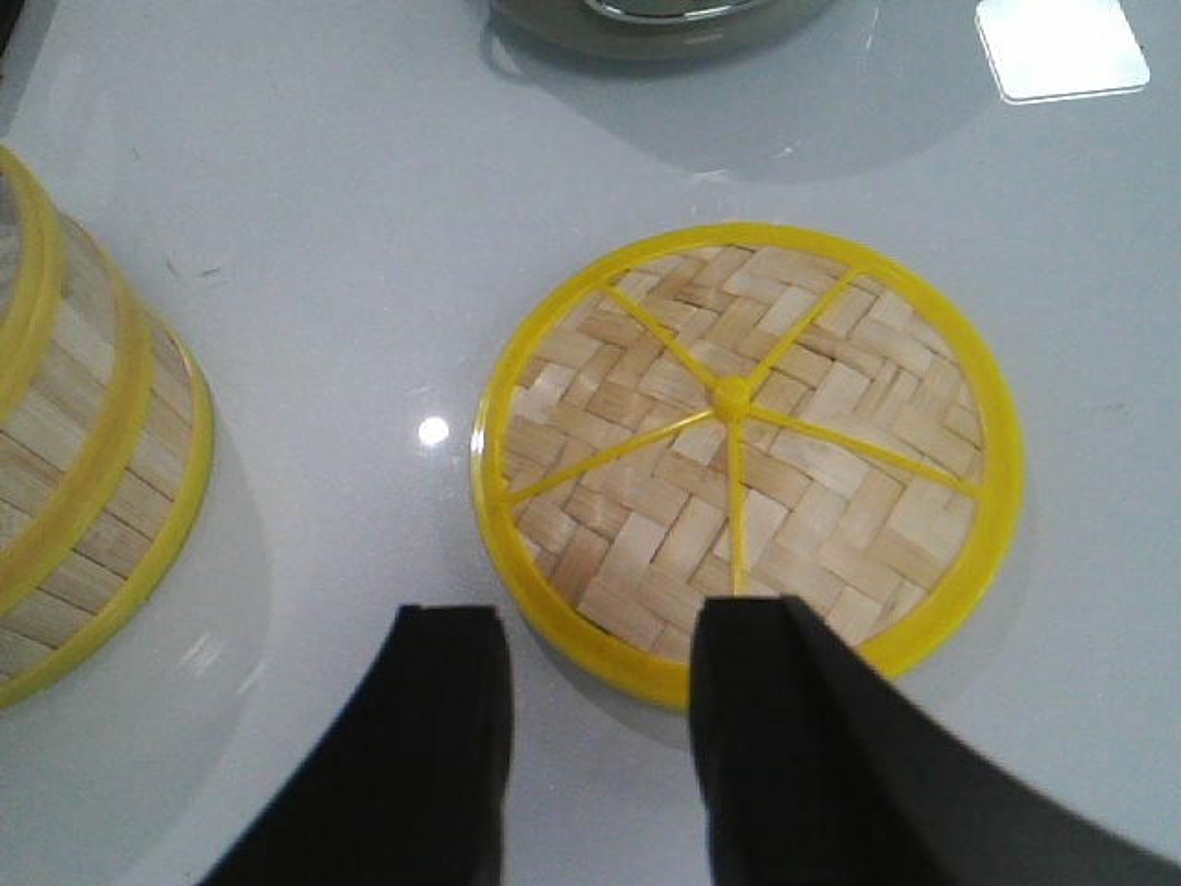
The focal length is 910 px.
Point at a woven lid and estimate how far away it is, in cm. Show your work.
Location: (740, 407)
Endpoints: (475, 498), (1013, 418)
Span in the image = sqrt((1013 - 475)**2 + (498 - 418)**2) = 544 px
Real span ~ 21.7 cm
Depth = focal length * real span / span in the image = 910 * 21.7 / 544 = 36.3 cm
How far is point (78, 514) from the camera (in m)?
0.34
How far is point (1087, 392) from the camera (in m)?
0.38
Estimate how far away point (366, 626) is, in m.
0.37
